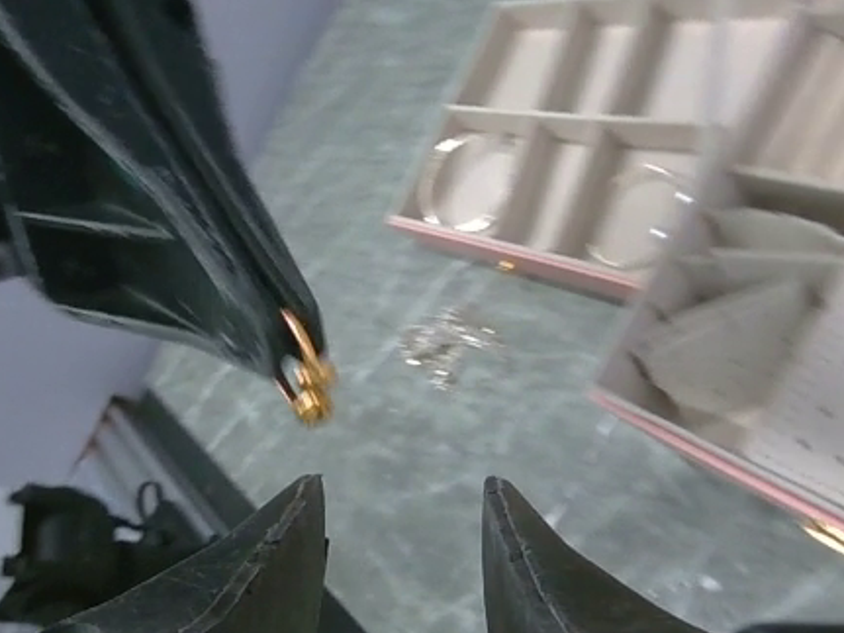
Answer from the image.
The beige tray located at x=590, y=81, left of the hand or right of it? Use a full sentence. Answer: The beige tray located at x=590, y=81 is positioned to the gripper's right.
How far does the gold clasp located at x=829, y=535 lie from the point of view of this shot? Give it in m. Use a full sentence. Answer: The gold clasp located at x=829, y=535 appears at a camera distance of 0.231 metres.
By how much, and which way, is the gold clasp located at x=829, y=535 off to the side of the gripper? Give it in m. Use a full sentence. Answer: To line the gripper up with the gold clasp located at x=829, y=535, it needs to move 0.126 metres to the right.
depth from camera for the beige tray located at x=590, y=81
Give it in m. Use a full sentence. Answer: From where the picture was taken, the beige tray located at x=590, y=81 is about 0.466 metres away.
